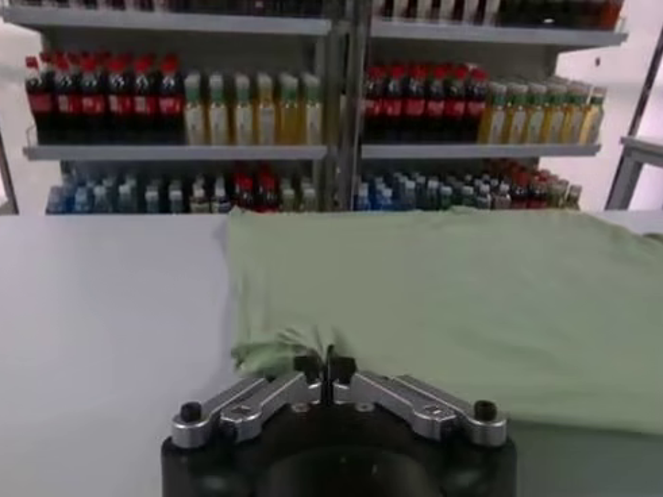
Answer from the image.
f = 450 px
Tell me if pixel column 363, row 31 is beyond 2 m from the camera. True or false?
false
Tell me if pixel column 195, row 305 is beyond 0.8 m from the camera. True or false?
false
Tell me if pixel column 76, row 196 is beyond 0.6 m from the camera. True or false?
true
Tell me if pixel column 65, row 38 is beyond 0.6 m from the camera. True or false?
true
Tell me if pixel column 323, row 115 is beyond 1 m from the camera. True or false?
true
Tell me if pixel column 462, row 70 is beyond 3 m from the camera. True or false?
false
